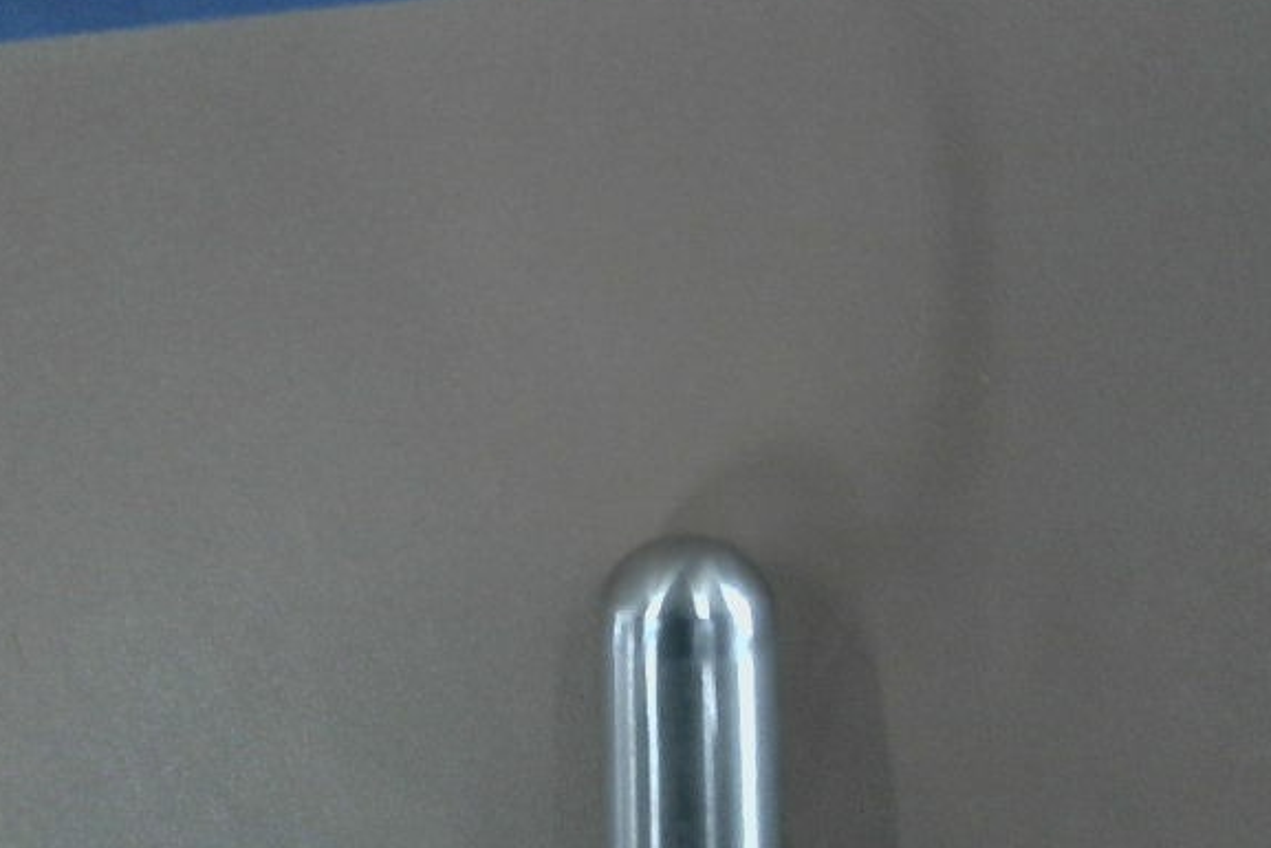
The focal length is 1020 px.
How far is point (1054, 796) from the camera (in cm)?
15.0
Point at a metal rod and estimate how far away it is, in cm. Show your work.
Pixel: (694, 763)
Opposite edges: (609, 728), (777, 727)
Span in pixels = √((777 − 609)² + (728 − 727)²) = 168 px
Physical span ≈ 2.3 cm
Distance from the camera = focal length × physical span / span in pixels = 1020 × 2.3 / 168 = 14.0 cm
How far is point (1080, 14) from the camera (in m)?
0.129
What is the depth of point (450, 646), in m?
0.162
